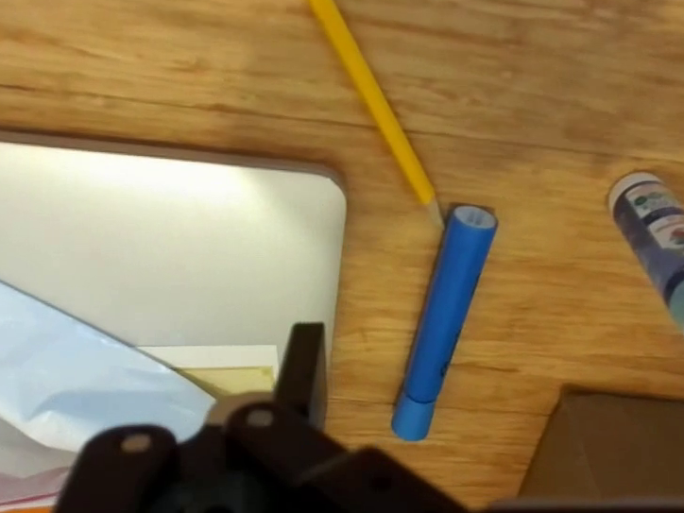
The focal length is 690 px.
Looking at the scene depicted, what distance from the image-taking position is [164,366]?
285 millimetres

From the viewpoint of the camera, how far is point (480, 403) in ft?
1.072

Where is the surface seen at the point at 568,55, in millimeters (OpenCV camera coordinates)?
(78, -70, 237)

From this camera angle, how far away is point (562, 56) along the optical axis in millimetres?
237

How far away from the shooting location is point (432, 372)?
29.5cm

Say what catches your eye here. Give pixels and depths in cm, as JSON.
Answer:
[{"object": "yellow pencil", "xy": [367, 79], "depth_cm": 23.9}, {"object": "blue marker", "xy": [447, 320], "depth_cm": 28.0}, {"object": "brown box", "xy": [641, 446], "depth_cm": 29.0}, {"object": "silver laptop", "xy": [150, 212], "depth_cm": 25.8}]

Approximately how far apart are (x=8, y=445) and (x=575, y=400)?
0.242 metres

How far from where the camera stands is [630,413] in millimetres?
309

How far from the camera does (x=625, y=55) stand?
236 mm

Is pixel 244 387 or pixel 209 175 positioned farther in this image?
pixel 244 387

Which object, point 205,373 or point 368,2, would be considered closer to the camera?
point 368,2

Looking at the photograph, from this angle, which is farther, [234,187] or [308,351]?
[234,187]

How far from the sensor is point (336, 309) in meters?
0.297

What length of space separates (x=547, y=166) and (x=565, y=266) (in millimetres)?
48

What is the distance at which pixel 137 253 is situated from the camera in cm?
26.8

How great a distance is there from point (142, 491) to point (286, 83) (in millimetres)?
175

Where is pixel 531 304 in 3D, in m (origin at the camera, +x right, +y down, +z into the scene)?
(0.082, 0.021, 0.295)

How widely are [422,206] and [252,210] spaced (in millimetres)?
66
